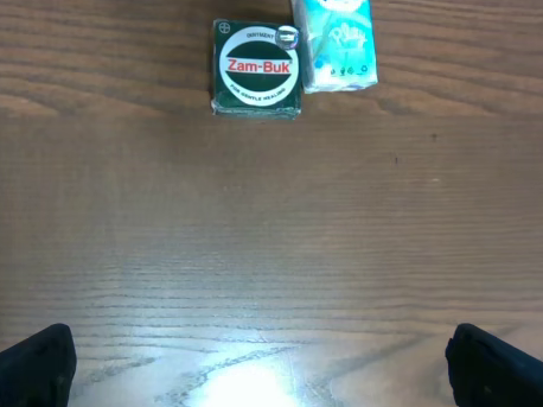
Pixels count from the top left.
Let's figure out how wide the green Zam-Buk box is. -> 6.0 centimetres, roughly.
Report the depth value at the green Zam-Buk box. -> It's 27.0 centimetres away.
